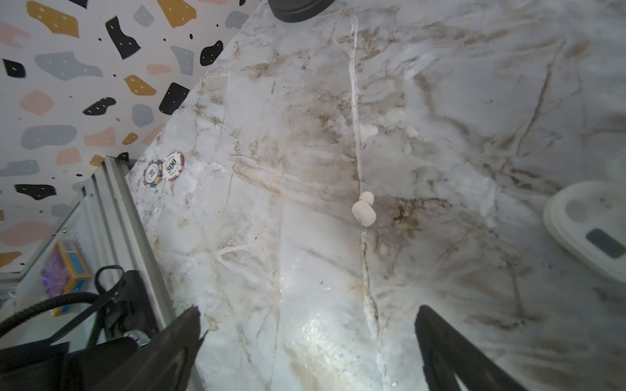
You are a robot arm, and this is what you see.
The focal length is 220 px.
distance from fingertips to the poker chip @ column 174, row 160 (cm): 29.7
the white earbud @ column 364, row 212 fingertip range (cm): 10.3
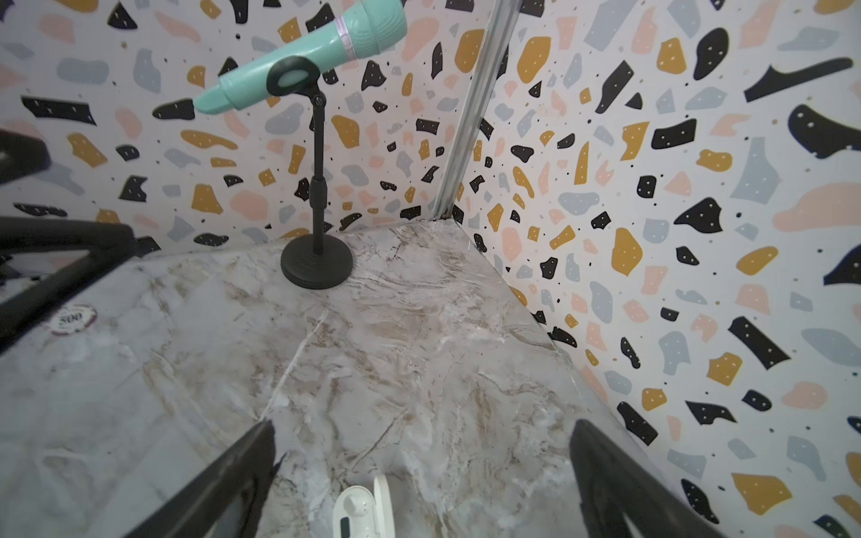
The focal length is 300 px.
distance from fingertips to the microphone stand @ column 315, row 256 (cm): 44.5
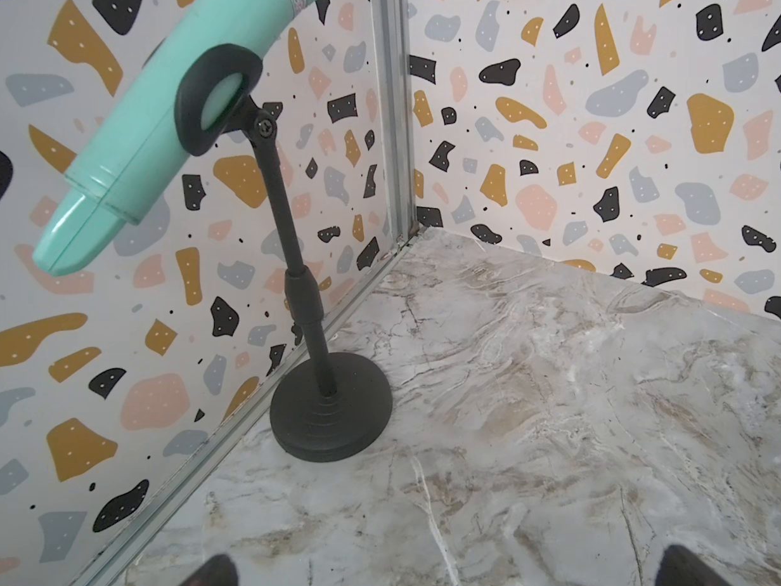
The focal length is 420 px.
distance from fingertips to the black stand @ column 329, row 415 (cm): 31.1
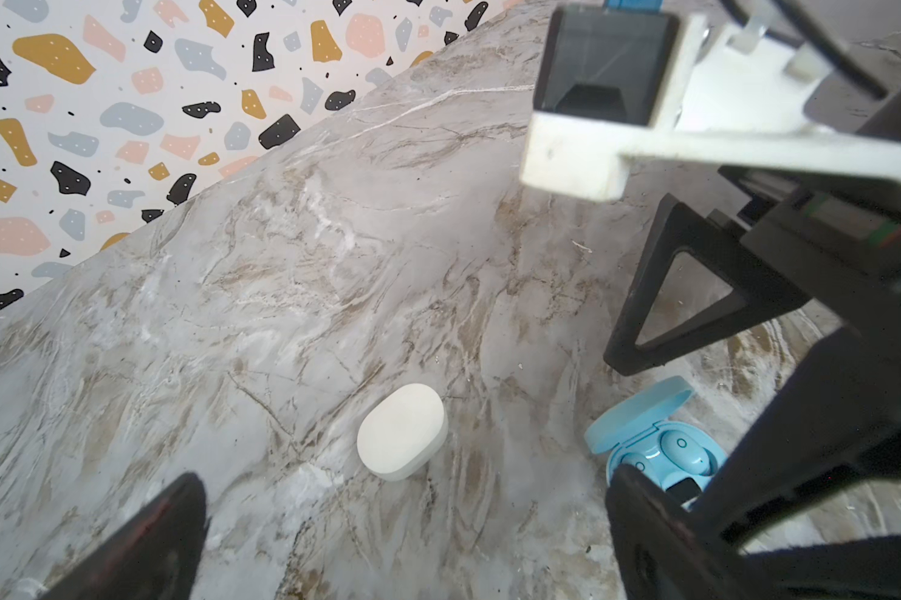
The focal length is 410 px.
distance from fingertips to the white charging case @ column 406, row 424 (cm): 16.1
